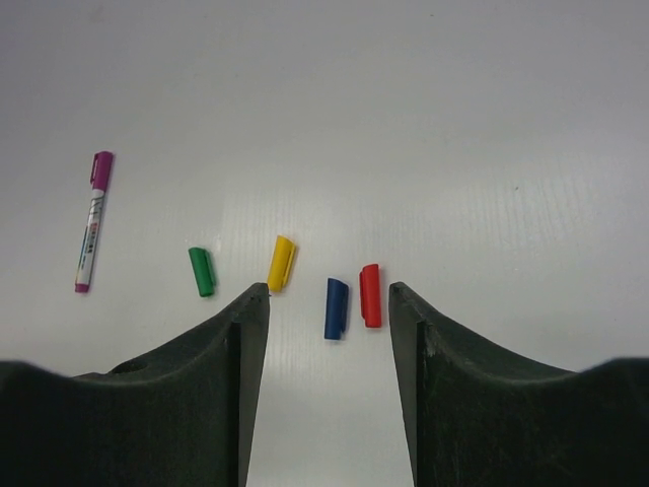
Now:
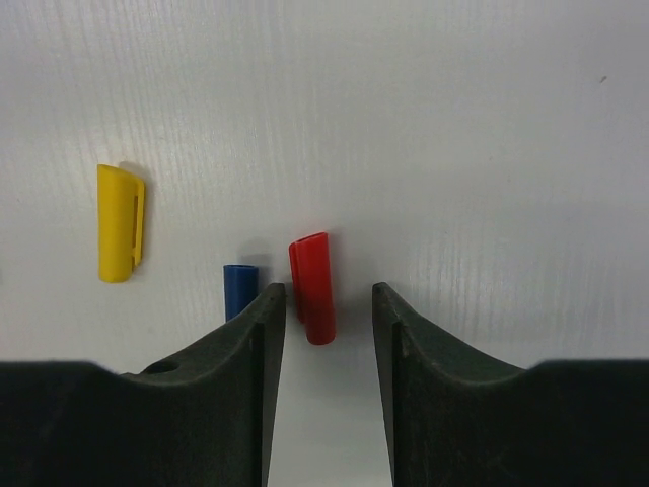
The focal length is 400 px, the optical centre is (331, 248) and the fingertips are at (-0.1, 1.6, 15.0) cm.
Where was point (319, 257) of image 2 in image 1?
[374, 276]
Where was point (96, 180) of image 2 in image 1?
[274, 245]
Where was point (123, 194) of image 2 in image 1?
[284, 249]
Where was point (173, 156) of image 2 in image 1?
[310, 235]
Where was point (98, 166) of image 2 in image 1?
[277, 236]
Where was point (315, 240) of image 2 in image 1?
[372, 268]
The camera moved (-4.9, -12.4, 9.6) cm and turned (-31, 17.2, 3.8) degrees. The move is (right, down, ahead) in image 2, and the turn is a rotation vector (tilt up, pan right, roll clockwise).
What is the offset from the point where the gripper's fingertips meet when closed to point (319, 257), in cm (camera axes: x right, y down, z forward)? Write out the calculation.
Same point in image 1: (374, 276)
Lens distortion: small
Corrected for the turn = (374, 276) rotated by (31, -17.2, -3.8) degrees = (241, 42)
Parallax in y = 42 − 257 = -215 px
Pixels from centre = 42 − 248 = -206 px
Depth = (focal length × move down − pixels from centre × move ahead) / parallax = (400 × (-12.4) − (-206) × 9.6) / (-215) = (-4960 − (-1977.6)) / (-215) = -2982.4 / (-215) = 13.9 cm
Right of the camera = (x − centre x) × depth / focal length = (319 − 331) × 13.9 / 400 = -0.4 cm
Down from the camera = (y − centre y) × depth / focal length = (257 − 248) × 13.9 / 400 = 0.3 cm
Offset = (right, down, depth) − fingertips = (-0.4, 0.3, 13.9) − (-0.1, 1.6, 15.0) = (-0.3, -1.3, -1.1) cm
Is that point where the fingertips would close? maybe
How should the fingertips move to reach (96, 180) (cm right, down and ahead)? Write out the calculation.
Same point in image 1: (274, 245)
Lens distortion: small
Corrected for the turn = (274, 245) rotated by (31, -17.2, -3.8) degrees = (106, -2)
Parallax in y = -2 − 180 = -182 px
Pixels from centre = -2 − 248 = -250 px
Depth = (focal length × move down − pixels from centre × move ahead) / parallax = (400 × (-12.4) − (-250) × 9.6) / (-182) = (-4960 − (-2400)) / (-182) = -2560 / (-182) = 14.1 cm
Right of the camera ≈ -8.4 cm
Down from the camera ≈ -2.5 cm
Offset = (right, down, depth) − fingertips = (-8.4, -2.5, 14.1) − (-0.1, 1.6, 15.0) = (-8.3, -4.1, -0.9) cm
Is that point where the fingertips would close? no
